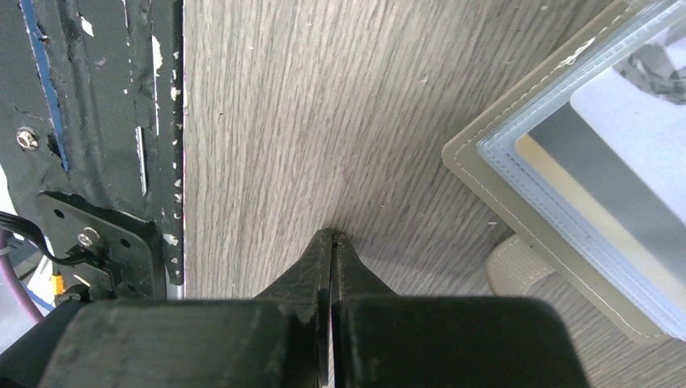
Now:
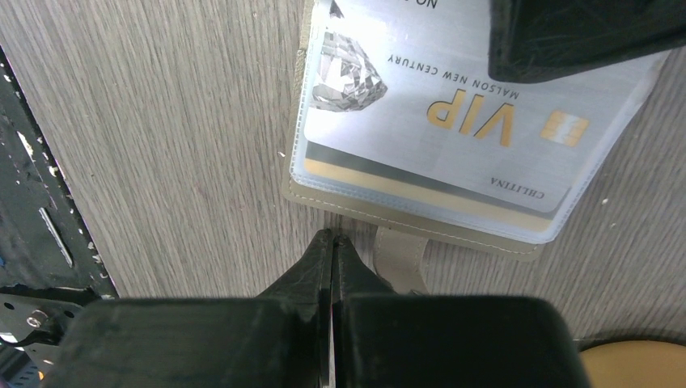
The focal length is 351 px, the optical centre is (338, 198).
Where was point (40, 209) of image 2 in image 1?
[136, 128]
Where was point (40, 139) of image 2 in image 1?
[176, 54]
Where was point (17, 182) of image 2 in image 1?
[124, 91]
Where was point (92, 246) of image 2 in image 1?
[179, 184]
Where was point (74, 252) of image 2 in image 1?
[153, 183]
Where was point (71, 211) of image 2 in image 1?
[174, 142]
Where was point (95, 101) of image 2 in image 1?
[271, 34]
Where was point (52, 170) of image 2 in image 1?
[175, 92]
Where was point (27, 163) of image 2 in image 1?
[146, 75]
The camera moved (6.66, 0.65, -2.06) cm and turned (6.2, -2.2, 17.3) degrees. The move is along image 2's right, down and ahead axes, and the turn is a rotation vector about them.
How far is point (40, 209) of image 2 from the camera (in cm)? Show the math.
Same point in image 1: (136, 128)
Lens distortion: small
Without the rotation = (136, 128) rotated by (-6.2, 2.2, -17.3) degrees = (149, 226)
Disparity in x = 149 − 40 = 109 px
Pixels from centre = 149 − 338 = -189 px
Depth = (focal length × move right − pixels from centre × move ahead) ÷ disparity = (351 × 6.66 − (-189) × (-2.06)) ÷ 109 = (2337.66 − 389.34) ÷ 109 = 1948.32 ÷ 109 = 17.9 cm
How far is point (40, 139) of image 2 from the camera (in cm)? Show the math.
Same point in image 1: (176, 54)
Lens distortion: small
Without the rotation = (176, 54) rotated by (-6.2, 2.2, -17.3) degrees = (168, 148)
Disparity in x = 168 − 40 = 128 px
Pixels from centre = 168 − 338 = -170 px
Depth = (focal length × move right − pixels from centre × move ahead) ÷ disparity = (351 × 6.66 − (-170) × (-2.06)) ÷ 128 = (2337.66 − 350.2) ÷ 128 = 1987.46 ÷ 128 = 15.5 cm
